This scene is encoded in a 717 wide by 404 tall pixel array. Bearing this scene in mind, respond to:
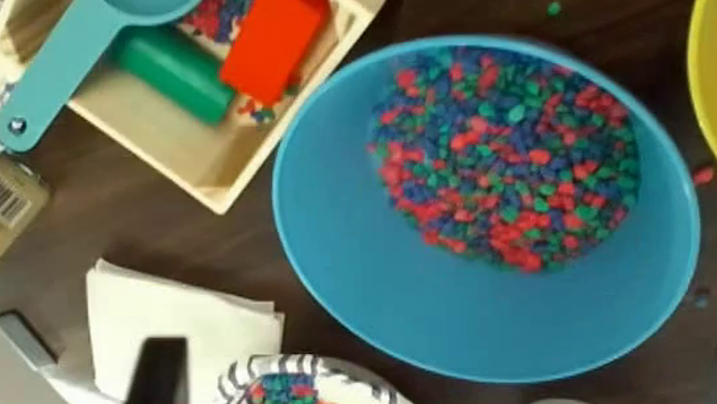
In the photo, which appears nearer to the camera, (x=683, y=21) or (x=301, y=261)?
(x=683, y=21)

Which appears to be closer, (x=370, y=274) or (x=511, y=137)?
(x=511, y=137)

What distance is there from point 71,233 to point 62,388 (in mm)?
154

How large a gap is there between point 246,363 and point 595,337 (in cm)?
22.1

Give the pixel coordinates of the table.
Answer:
(419, 382)

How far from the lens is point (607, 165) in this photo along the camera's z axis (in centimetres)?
43.3

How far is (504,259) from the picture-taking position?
0.477 meters

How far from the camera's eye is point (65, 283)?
1.969 ft

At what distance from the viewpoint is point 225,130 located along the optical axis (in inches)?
18.36

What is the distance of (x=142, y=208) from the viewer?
0.542m

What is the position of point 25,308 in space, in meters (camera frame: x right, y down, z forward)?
(-0.223, 0.071, 0.625)

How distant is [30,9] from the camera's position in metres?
0.424

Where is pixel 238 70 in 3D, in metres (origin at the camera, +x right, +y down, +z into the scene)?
(-0.054, -0.058, 0.428)

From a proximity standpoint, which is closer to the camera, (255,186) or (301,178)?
(301,178)

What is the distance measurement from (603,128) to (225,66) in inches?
6.49

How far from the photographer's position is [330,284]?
45.8 centimetres

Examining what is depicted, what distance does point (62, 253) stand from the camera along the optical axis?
584 millimetres

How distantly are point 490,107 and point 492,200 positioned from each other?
4.8cm
